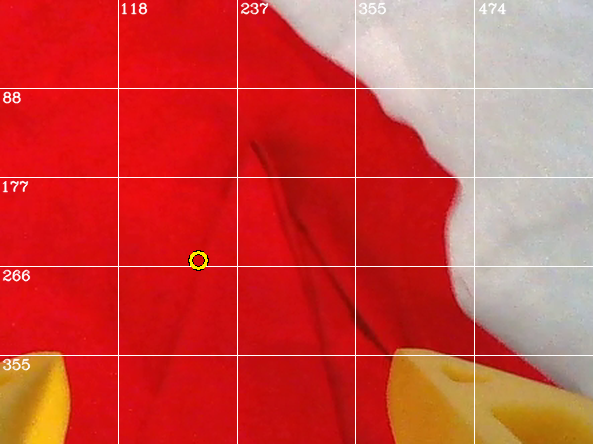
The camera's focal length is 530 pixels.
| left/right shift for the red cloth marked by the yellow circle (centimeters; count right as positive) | -1.1 |
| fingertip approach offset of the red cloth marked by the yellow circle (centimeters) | 12.8 |
